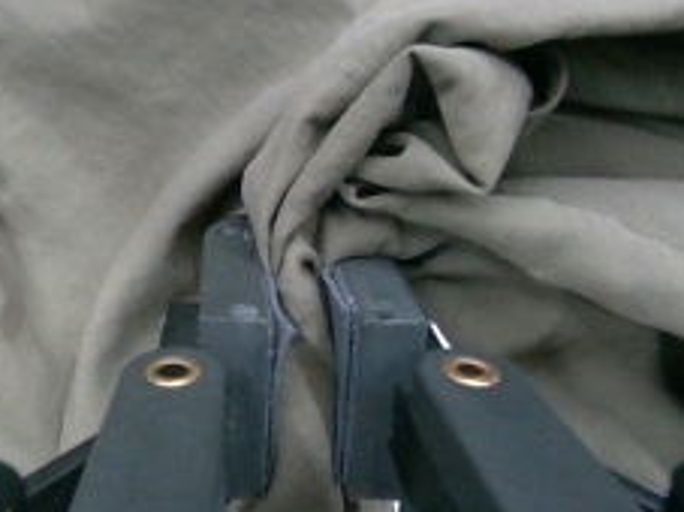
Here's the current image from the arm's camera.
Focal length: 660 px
Let me know the depth of the spot at pixel (522, 441). Reply in plain English. Answer: Close to 2.6 in.
Let me know the depth of the spot at pixel (345, 314). Reply in plain English. Answer: Close to 3.3 in.
Let me know the depth of the spot at pixel (357, 365). Reply in plain English. Answer: Close to 3.2 in.
Let me know the depth of the spot at pixel (405, 311). Reply in plain English. Answer: Close to 3.3 in.
Let me know the depth of the spot at pixel (296, 146). Reply in plain English. Answer: Close to 3.6 in.
